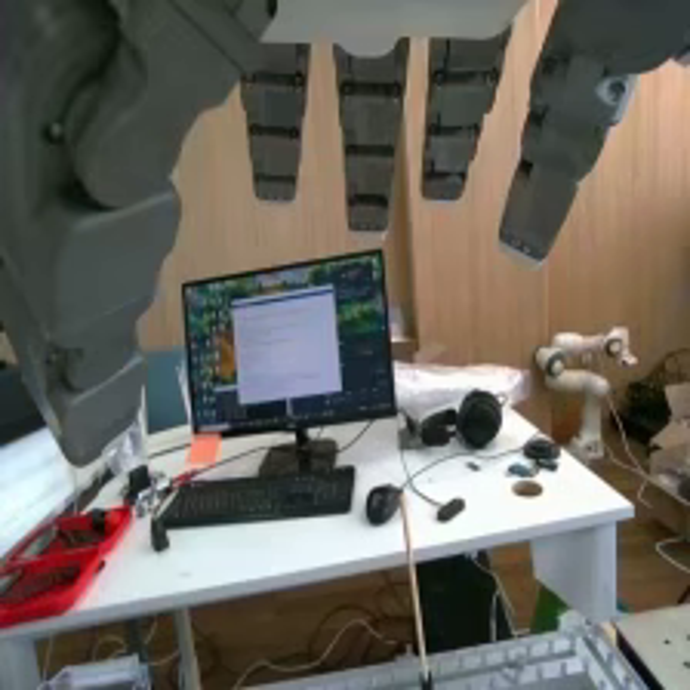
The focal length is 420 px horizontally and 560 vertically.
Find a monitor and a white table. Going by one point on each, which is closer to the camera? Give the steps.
Monitor: pixel (291, 346), depth ~ 108.1 cm
White table: pixel (278, 552), depth ~ 79.5 cm
Comparison: 79.5 < 108.1
Answer: white table
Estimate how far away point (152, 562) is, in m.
0.82
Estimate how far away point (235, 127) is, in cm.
249.4
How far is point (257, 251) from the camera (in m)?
2.57
